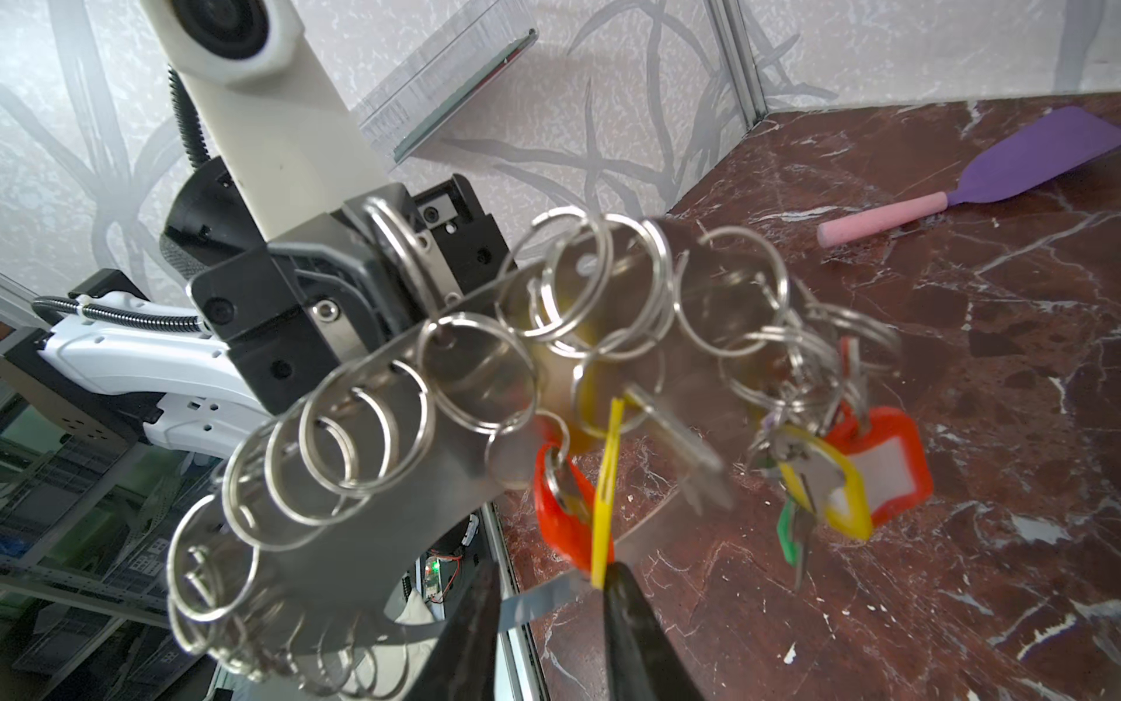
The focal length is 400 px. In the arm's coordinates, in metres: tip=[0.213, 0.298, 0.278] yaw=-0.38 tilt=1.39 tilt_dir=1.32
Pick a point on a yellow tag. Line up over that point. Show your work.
Yellow tag: pixel (601, 551)
Spot straight below the gripper: below the picture
Error right in the picture ≈ 0.017 m
Error up in the picture ≈ 0.001 m
Picture right, in the arm's axes = (cos(yaw), sin(yaw)) = (cos(-0.38), sin(-0.38)) = (0.929, -0.371)
Picture up, in the arm's axes = (-sin(yaw), cos(yaw)) = (0.371, 0.929)
Move = error right × picture right + error up × picture up = 0.017 × (0.929, -0.371) + 0.001 × (0.371, 0.929) = (0.016, -0.005) m
Target = tip + move = (0.213, 0.298) + (0.016, -0.005) = (0.229, 0.293) m
Distance to move = √(0.016² + (-0.005)²) = 0.017 m
Already lined up (within 0.02 m)? 0.017 < 0.02, so yes
